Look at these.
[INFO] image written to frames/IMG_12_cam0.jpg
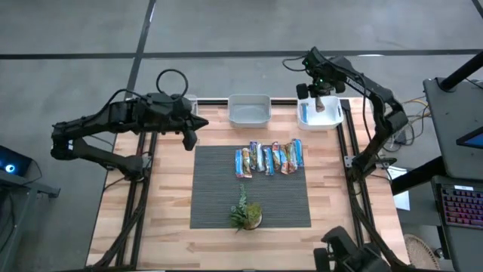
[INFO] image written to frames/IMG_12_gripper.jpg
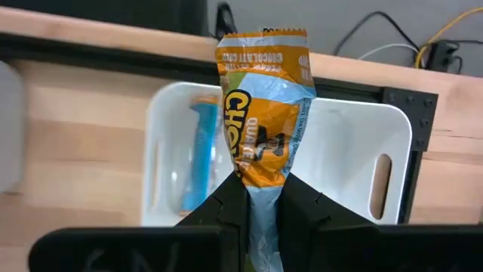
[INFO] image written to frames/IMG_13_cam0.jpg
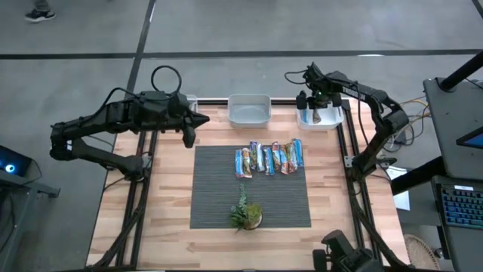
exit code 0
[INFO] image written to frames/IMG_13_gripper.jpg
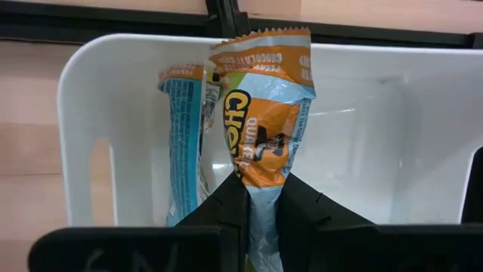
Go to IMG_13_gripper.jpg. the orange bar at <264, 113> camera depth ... 7.8 cm.
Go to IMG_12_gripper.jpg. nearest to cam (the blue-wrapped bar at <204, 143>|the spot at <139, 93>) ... The blue-wrapped bar at <204, 143>.
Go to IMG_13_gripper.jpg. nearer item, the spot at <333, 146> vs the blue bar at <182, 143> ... The blue bar at <182, 143>.
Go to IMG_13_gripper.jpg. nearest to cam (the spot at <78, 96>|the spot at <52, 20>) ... The spot at <78, 96>.
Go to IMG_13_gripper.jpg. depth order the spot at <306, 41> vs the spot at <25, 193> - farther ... The spot at <25, 193>.
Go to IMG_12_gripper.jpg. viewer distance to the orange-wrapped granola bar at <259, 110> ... 8.1 cm.
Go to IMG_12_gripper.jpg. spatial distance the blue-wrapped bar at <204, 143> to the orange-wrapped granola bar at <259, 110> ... 13.1 cm.
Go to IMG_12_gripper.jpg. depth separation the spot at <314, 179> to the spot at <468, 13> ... 90.6 cm.
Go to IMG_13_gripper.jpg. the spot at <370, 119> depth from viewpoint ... 17.1 cm.
